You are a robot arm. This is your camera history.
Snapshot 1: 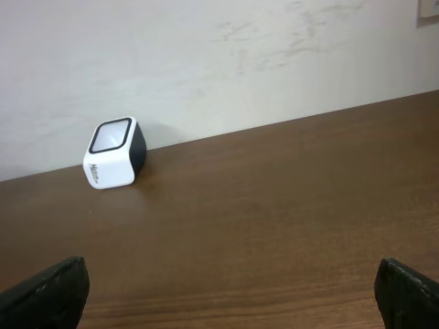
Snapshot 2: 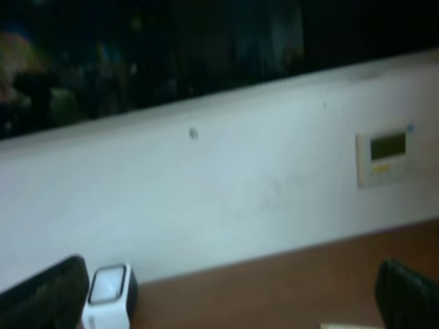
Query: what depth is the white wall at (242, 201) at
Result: roughly 0.662 m
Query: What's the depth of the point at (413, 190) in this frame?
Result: roughly 0.673 m
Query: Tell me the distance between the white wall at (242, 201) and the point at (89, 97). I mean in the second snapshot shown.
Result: roughly 0.373 m
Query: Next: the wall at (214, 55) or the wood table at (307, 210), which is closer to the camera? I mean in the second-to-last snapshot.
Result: the wood table
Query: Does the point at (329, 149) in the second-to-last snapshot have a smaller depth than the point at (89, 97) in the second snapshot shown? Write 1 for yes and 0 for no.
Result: 1
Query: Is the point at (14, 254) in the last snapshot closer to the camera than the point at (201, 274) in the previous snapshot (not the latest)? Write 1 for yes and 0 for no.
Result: 0
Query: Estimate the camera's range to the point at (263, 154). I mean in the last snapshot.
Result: roughly 0.627 m
